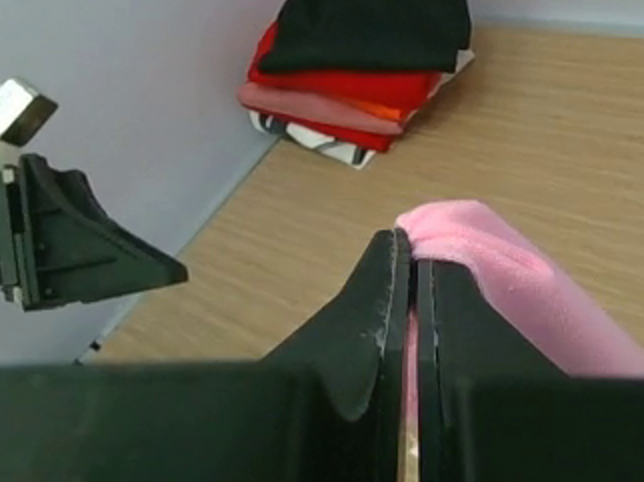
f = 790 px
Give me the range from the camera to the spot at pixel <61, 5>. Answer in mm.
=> approximately 919 mm
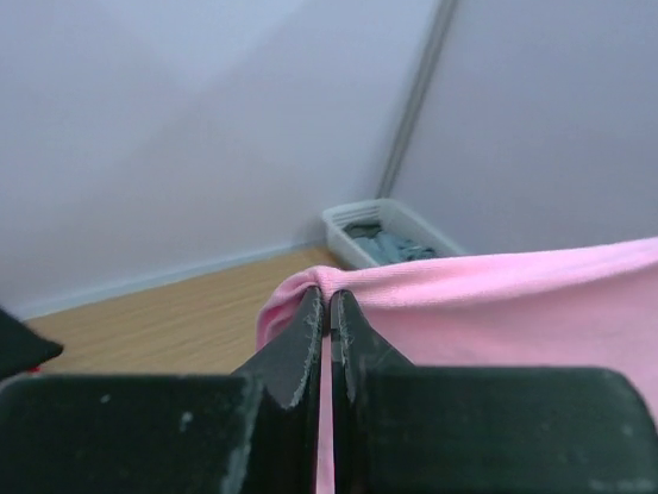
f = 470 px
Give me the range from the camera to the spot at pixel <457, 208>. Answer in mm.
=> approximately 1128 mm
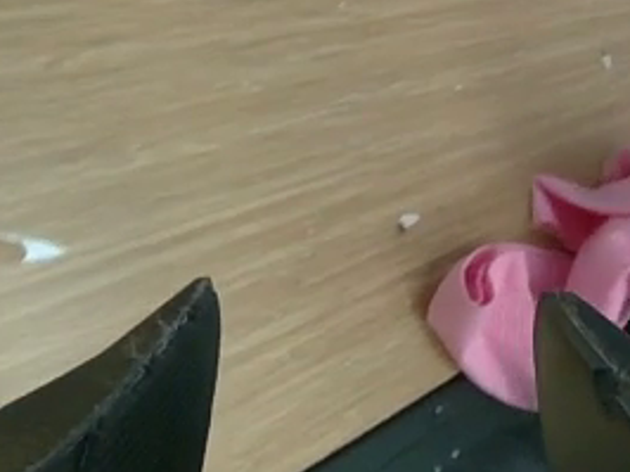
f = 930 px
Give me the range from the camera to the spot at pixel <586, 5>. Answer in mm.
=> approximately 697 mm
